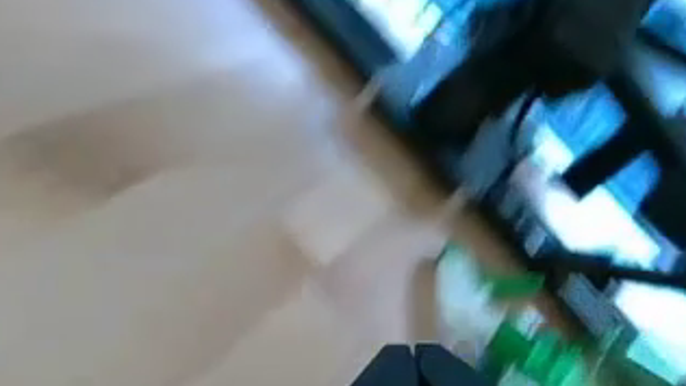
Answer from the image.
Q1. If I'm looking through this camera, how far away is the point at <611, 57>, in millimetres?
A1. 494 mm.

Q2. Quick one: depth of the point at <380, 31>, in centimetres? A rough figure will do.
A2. 62 cm.

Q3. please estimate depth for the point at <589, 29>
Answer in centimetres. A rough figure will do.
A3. 48 cm.

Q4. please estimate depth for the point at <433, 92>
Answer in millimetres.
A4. 554 mm.

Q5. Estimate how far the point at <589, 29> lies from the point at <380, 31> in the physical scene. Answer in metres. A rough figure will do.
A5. 0.19 m.

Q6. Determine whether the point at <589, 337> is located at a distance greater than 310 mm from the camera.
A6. Yes.

